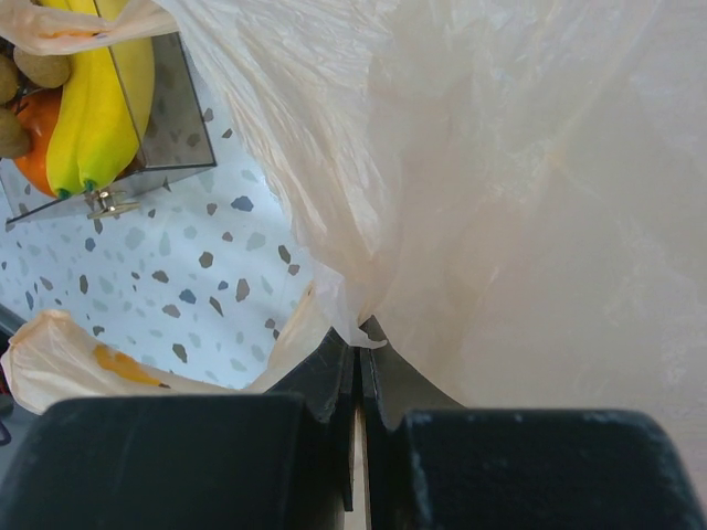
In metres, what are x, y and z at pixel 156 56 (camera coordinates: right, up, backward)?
(-0.147, 0.153, -0.306)

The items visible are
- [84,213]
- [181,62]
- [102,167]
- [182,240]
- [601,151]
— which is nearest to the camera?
[601,151]

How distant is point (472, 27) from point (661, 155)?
0.11 metres

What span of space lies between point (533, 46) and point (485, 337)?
6.32 inches

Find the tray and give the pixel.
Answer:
(167, 110)

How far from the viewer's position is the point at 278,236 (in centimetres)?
30.7

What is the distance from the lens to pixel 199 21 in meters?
0.18

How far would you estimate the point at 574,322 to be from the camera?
0.801 feet

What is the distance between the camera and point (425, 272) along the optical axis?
246 mm

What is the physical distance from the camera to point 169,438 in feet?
0.10

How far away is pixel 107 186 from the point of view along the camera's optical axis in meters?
0.26

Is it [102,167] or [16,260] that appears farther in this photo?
[16,260]

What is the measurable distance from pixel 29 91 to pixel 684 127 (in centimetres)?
38.8

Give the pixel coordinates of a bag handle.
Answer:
(66, 358)

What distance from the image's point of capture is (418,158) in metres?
0.23

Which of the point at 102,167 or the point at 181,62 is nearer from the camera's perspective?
the point at 102,167

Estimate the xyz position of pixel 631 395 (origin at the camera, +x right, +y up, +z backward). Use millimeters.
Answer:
(150, -69, -240)

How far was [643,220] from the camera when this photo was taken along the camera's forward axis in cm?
21.9

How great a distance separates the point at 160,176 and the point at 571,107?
25.8cm

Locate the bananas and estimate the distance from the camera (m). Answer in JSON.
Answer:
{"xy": [94, 123], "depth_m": 0.256}
